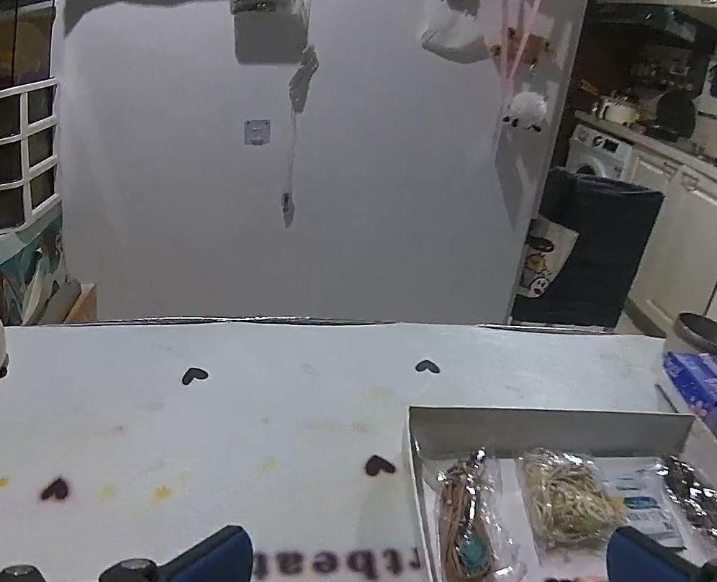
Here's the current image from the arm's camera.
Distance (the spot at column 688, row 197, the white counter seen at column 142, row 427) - 233 centimeters
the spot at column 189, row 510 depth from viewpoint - 39 centimeters
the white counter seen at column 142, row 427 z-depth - 47 centimeters
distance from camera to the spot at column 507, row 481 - 44 centimeters
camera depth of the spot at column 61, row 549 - 34 centimeters
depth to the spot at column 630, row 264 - 144 centimeters
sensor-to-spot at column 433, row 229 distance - 128 centimeters
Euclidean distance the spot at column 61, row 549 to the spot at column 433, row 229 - 108 centimeters
